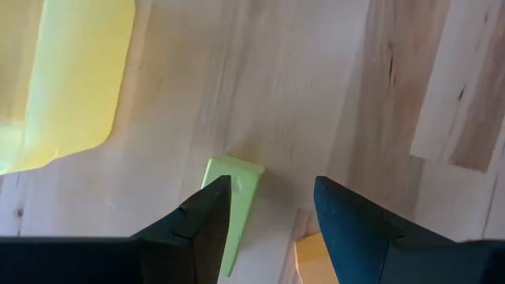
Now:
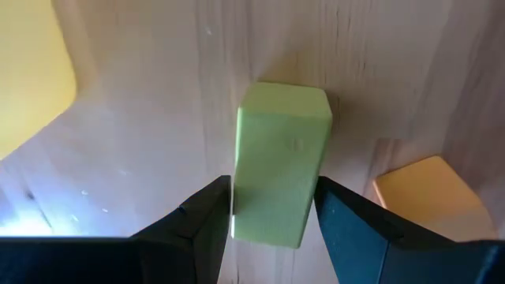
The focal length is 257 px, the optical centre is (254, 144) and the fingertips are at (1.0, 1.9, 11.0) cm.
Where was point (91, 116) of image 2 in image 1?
[106, 158]
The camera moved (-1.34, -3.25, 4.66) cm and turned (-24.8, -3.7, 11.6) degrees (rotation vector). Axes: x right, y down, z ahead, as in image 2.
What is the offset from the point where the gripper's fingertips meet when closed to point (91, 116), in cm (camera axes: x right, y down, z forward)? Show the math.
In image 1: (106, 158)
Lens distortion: small
With the camera's turn undone = (106, 158) rotated by (24.8, 3.7, -11.6) degrees = (116, 74)
Shift in y = 74 - 116 = -42 px
Pixels from centre = 74 - 144 = -70 px
Depth = (focal length * move down - pixels from centre * move ahead) / shift = (257 * (-3.25) - (-70) * 4.66) / (-42) = (-835.25 - (-326.2)) / (-42) = -509.05 / (-42) = 12.1 cm
Right of the camera = (x - centre x) * depth / focal length = (91 - 254) * 12.1 / 257 = -7.7 cm
Down from the camera = (y - centre y) * depth / focal length = (116 - 144) * 12.1 / 257 = -1.3 cm
From the fingertips = (right, down, depth) - fingertips = (-7.7, -1.3, 12.1) - (1.0, 1.9, 11.0) = (-8.7, -3.2, 1.1) cm
Between the fingers? no
